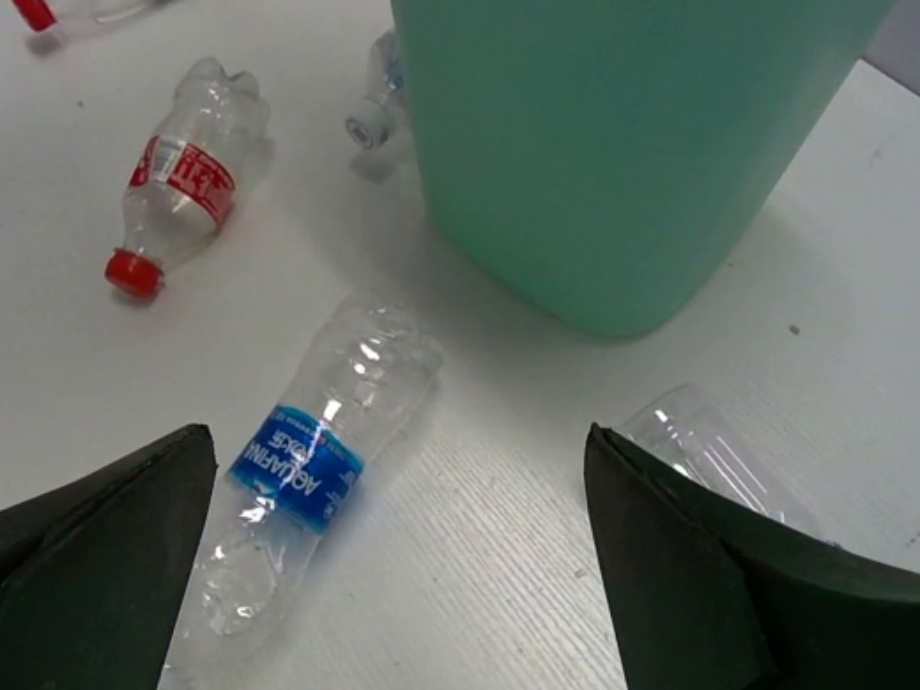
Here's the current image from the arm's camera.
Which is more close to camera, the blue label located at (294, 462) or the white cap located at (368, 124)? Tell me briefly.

Going with the blue label.

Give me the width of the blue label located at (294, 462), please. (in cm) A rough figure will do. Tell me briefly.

Close to 5 centimetres.

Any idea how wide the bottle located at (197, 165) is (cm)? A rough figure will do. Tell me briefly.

Around 6 centimetres, I'd say.

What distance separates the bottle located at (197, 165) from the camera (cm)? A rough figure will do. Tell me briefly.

Depth: 42 centimetres.

